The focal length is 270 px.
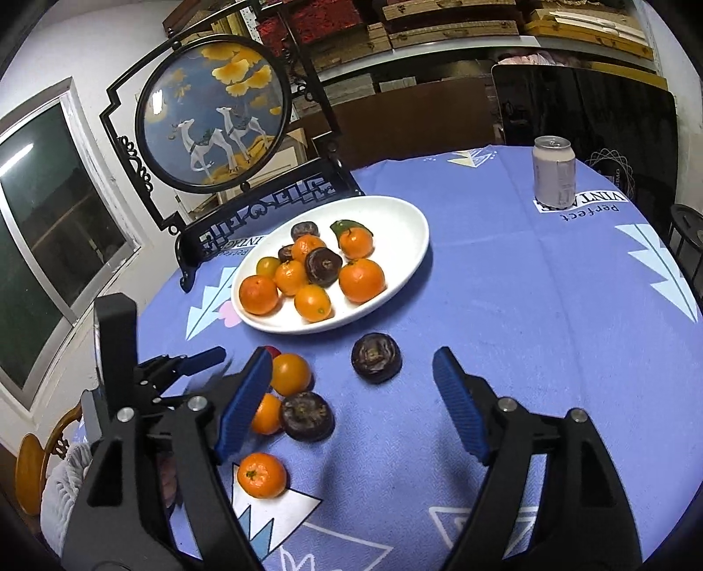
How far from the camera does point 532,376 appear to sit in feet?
0.519

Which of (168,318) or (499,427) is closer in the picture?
(499,427)

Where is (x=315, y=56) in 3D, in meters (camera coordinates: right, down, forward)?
(-0.152, -0.931, 0.837)

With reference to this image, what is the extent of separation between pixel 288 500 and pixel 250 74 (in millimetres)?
566

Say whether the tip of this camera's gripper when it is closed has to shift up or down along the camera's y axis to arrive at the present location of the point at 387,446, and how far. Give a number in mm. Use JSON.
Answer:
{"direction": "down", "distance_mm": 83}

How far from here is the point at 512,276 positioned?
23.6 cm

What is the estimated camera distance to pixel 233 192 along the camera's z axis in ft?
4.491

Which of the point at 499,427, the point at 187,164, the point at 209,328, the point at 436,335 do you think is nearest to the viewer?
the point at 499,427

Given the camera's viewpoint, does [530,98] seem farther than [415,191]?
Yes

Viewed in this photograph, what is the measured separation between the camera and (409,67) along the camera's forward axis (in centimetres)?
85.5

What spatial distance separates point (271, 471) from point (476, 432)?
0.155 m

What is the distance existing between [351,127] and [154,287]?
1249mm

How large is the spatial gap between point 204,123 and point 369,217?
13.53 inches

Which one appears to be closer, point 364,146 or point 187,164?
point 187,164

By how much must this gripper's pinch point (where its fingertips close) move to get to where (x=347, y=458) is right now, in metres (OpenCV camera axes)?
(-0.004, 0.094, 0.036)

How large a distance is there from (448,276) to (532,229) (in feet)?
0.438

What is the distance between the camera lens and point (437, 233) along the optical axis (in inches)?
13.05

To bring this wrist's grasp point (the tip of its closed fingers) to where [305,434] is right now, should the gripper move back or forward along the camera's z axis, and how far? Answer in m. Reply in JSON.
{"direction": "forward", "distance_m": 0.041}

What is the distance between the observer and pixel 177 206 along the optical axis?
1241 mm

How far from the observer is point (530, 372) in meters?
0.162

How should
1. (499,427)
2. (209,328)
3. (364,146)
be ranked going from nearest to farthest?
1. (499,427)
2. (209,328)
3. (364,146)

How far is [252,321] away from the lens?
10.37 inches

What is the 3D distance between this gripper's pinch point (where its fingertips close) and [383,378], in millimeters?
85

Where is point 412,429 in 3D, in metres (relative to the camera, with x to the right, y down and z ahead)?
(0.044, 0.108, 0.168)

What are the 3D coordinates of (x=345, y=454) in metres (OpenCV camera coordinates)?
(-0.004, 0.129, 0.168)

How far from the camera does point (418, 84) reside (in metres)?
0.839

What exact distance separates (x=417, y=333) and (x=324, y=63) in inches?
45.23
